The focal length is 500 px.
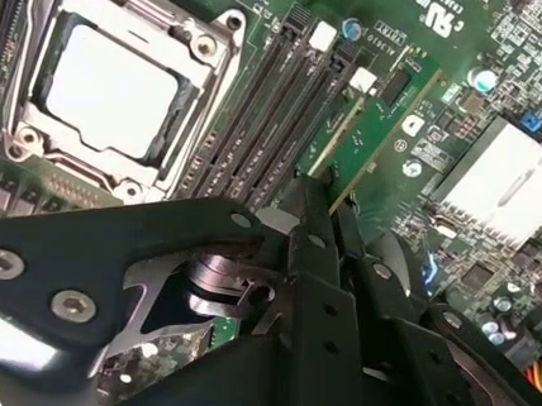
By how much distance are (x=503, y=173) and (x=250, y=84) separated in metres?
0.11

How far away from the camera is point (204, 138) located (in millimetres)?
211

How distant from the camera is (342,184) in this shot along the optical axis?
0.16 meters

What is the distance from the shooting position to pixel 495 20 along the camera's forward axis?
0.19 meters

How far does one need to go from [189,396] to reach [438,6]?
0.17 meters

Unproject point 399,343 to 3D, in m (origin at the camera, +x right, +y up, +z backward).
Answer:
(0.025, -0.028, -0.096)

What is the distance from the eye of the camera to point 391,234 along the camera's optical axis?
0.644 feet

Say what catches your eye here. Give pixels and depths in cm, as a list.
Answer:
- ram (367, 139): 15.9 cm

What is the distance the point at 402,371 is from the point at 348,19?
0.14m

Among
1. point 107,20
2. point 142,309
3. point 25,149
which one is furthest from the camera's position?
point 25,149

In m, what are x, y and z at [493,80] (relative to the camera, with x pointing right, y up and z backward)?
(0.084, 0.046, -0.189)

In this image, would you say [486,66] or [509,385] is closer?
[509,385]

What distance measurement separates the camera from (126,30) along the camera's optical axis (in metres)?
0.19

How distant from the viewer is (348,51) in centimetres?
18.5

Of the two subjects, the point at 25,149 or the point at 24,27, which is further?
the point at 25,149

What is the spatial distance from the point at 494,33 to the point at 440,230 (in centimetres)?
8.5

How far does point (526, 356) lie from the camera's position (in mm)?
232

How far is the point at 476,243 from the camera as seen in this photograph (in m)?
0.23
